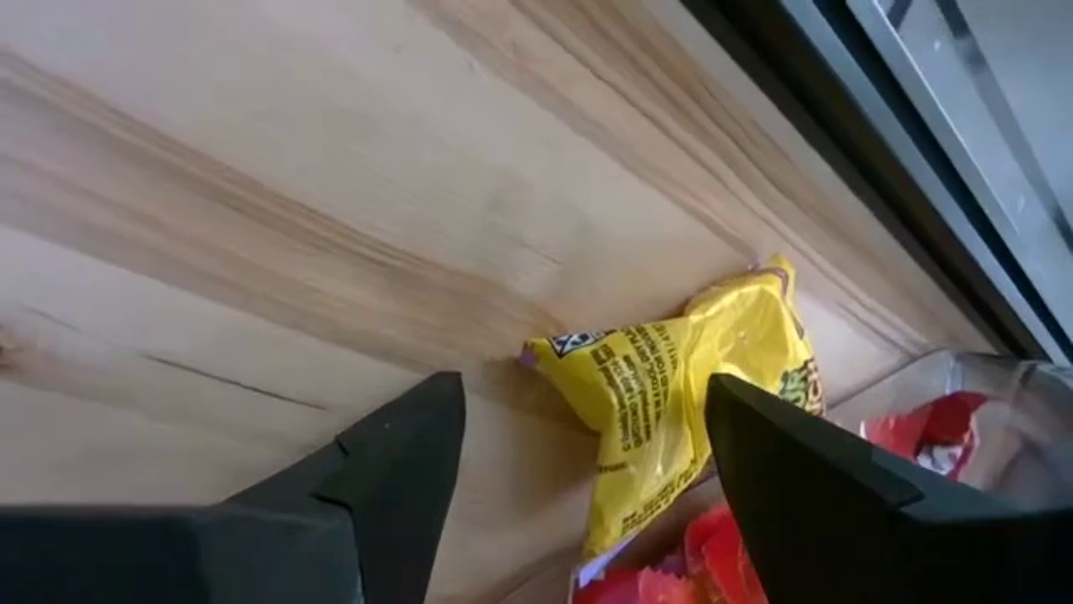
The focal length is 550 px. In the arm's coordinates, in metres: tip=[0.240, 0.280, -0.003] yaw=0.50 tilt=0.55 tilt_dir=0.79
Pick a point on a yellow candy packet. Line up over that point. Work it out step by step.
Yellow candy packet: pixel (688, 395)
Going straight down, the gripper lands at: (590, 401)
Gap right in the image: about 0.019 m
Gap up in the image: about 0.001 m
Image right, in the arm's axes = (cos(yaw), sin(yaw)) = (cos(0.50), sin(0.50)) = (0.878, 0.479)
Image up, in the arm's axes = (-sin(yaw), cos(yaw)) = (-0.479, 0.878)
Move = gap right * image right + gap up * image up = 0.019 * (0.878, 0.479) + 0.001 * (-0.479, 0.878) = (0.016, 0.010) m
New position = tip + move = (0.240, 0.280) + (0.016, 0.010) = (0.256, 0.290) m
Length of the move = sqrt(0.016^2 + 0.010^2) = 0.019 m
Lined up to begin with (within 0.02 m)? 0.019 < 0.02, so yes
